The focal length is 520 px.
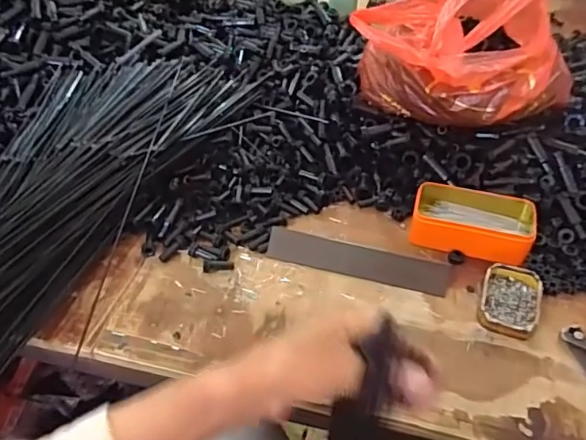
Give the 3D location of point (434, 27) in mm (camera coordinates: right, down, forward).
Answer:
(192, -261, 713)

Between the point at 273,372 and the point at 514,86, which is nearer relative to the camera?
the point at 273,372

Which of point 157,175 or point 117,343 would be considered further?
point 157,175

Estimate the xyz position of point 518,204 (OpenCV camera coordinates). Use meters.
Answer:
(0.286, -0.020, 0.666)

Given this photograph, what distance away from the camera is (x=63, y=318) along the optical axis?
593mm

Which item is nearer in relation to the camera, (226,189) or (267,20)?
(226,189)

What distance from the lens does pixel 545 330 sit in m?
0.579

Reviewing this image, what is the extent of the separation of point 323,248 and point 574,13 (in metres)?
0.918

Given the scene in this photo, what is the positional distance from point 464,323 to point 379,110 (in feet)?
1.118

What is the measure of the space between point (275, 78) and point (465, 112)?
308mm

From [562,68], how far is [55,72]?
0.761 metres

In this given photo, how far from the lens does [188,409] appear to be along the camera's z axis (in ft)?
1.094

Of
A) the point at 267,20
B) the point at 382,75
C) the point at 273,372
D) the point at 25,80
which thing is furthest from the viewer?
the point at 267,20

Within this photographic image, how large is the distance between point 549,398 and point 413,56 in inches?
16.90

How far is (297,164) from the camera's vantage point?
2.475 ft

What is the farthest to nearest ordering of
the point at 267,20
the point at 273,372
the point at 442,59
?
the point at 267,20 > the point at 442,59 > the point at 273,372

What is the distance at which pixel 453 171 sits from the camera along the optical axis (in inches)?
27.32

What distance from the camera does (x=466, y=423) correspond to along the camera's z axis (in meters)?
0.499

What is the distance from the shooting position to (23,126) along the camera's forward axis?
2.539 ft

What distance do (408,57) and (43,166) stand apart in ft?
1.641

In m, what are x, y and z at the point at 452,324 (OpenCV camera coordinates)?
(0.176, 0.115, 0.580)

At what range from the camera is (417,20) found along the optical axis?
0.730 m

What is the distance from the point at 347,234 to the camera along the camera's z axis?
68.6 centimetres
